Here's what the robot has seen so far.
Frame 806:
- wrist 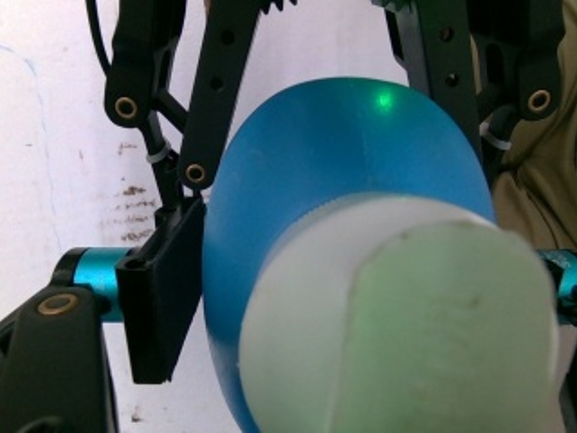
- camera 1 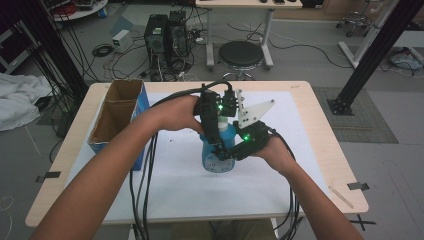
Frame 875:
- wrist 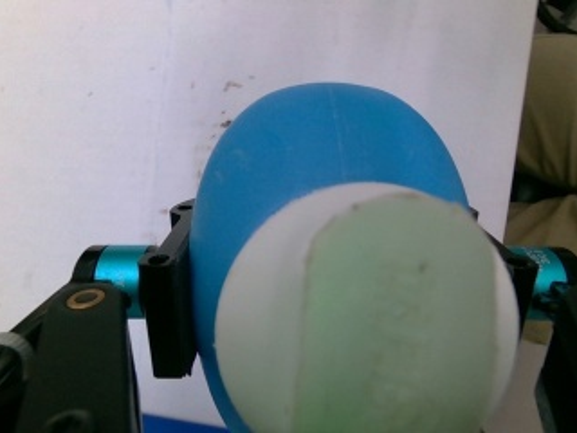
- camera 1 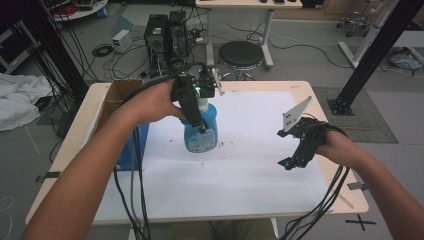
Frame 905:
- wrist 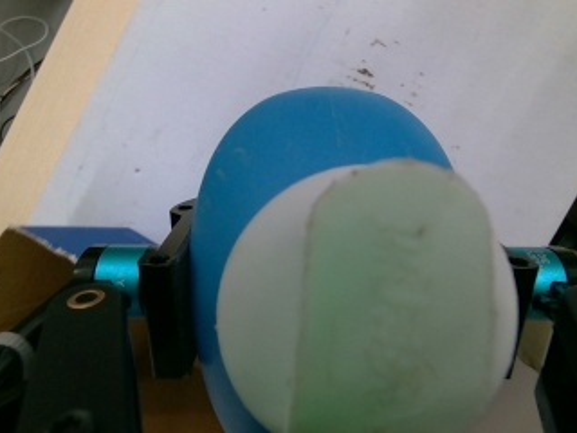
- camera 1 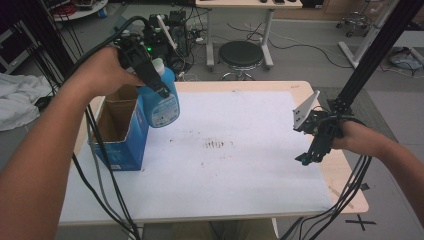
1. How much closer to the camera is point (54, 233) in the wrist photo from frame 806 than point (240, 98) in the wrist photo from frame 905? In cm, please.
12.4 cm
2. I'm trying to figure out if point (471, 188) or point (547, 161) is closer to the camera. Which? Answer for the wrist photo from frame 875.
point (471, 188)
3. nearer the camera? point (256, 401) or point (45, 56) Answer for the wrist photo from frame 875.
point (256, 401)
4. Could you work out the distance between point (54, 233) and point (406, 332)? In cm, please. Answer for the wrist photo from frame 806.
31.2 cm
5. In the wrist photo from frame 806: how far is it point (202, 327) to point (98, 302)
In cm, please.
24.2 cm
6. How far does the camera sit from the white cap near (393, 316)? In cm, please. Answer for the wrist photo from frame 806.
4.9 cm
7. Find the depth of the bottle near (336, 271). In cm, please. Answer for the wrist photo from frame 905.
6.3 cm
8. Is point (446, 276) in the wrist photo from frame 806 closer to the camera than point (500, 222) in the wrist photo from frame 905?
yes
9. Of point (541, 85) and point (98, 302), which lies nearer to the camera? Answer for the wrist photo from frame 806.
point (98, 302)
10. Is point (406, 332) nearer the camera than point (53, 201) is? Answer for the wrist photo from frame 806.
yes
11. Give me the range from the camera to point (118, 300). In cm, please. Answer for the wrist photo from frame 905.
7.2 cm
